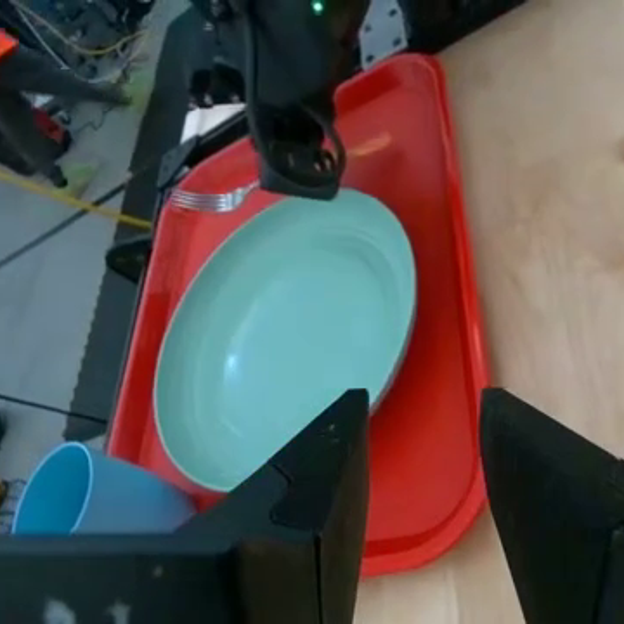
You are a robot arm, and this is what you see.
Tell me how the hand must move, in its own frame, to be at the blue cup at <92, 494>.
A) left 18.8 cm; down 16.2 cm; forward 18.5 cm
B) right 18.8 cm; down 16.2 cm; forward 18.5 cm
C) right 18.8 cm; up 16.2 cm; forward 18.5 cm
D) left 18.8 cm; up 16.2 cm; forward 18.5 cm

A)

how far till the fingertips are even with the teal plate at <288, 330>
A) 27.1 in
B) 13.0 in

B)

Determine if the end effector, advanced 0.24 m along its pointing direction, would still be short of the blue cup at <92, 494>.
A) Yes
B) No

B)

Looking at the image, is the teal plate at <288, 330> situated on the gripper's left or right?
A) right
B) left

B)

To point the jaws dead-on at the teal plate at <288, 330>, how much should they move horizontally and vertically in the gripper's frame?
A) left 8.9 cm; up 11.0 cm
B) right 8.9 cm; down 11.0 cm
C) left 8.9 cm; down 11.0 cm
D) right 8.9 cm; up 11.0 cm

C)

